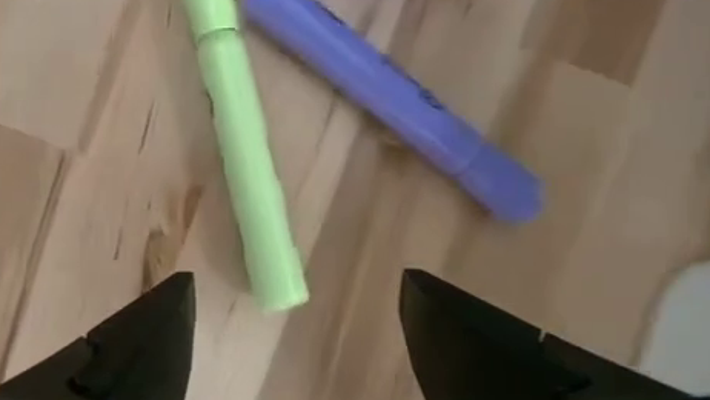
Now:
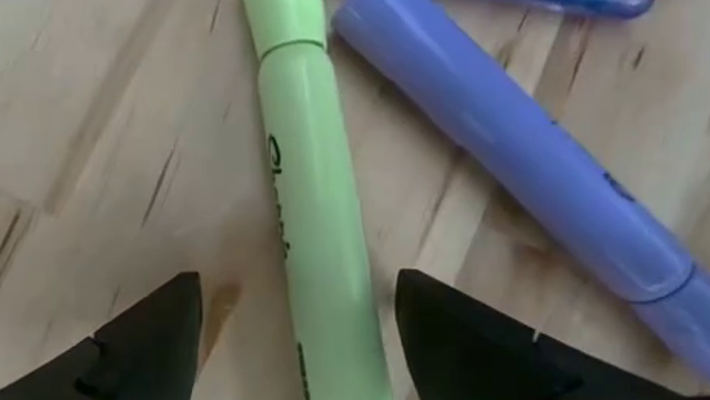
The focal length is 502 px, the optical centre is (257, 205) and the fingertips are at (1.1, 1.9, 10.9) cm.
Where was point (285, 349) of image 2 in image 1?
[231, 225]
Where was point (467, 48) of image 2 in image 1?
[327, 20]
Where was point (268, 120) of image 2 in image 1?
[206, 85]
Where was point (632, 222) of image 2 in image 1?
[442, 122]
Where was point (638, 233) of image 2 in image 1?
[447, 128]
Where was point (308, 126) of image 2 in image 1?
[229, 91]
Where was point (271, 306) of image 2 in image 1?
[222, 198]
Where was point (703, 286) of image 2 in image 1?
[489, 157]
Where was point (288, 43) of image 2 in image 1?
[211, 32]
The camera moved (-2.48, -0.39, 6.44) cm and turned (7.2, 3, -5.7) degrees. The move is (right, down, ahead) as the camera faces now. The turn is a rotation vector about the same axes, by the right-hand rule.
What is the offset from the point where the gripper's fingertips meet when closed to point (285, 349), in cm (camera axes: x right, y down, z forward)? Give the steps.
Same point in image 1: (231, 225)
Lens distortion: small
With the camera's turn undone = (231, 225) rotated by (-7.2, -3, 5.7) degrees = (199, 285)
Parallax in x = 199 - 285 = -86 px
Pixels from centre = 199 - 257 = -58 px
Depth = (focal length * move right - pixels from centre * move ahead) / parallax = (502 * (-2.48) - (-58) * 6.44) / (-86) = (-1244.96 - (-373.52)) / (-86) = -871.44 / (-86) = 10.1 cm
Right of the camera = (x - centre x) * depth / focal length = (285 - 257) * 10.1 / 502 = 0.6 cm
Down from the camera = (y - centre y) * depth / focal length = (349 - 205) * 10.1 / 502 = 2.9 cm
Offset = (right, down, depth) - fingertips = (0.6, 2.9, 10.1) - (1.1, 1.9, 10.9) = (-0.5, 1.0, -0.8) cm
Between the fingers? yes
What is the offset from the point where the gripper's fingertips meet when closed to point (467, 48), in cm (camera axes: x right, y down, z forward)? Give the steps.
Same point in image 1: (327, 20)
Lens distortion: small
With the camera's turn undone = (327, 20) rotated by (-7.2, -3, 5.7) degrees = (313, 96)
Parallax in x = 313 - 467 = -154 px
Pixels from centre = 313 - 257 = 56 px
Depth = (focal length * move right - pixels from centre * move ahead) / parallax = (502 * (-2.48) - 56 * 6.44) / (-154) = (-1244.96 - 360.64) / (-154) = -1605.6 / (-154) = 10.4 cm
Right of the camera = (x - centre x) * depth / focal length = (467 - 257) * 10.4 / 502 = 4.4 cm
Down from the camera = (y - centre y) * depth / focal length = (48 - 205) * 10.4 / 502 = -3.3 cm
Offset = (right, down, depth) - fingertips = (4.4, -3.3, 10.4) - (1.1, 1.9, 10.9) = (3.3, -5.2, -0.5) cm
Between the fingers? no
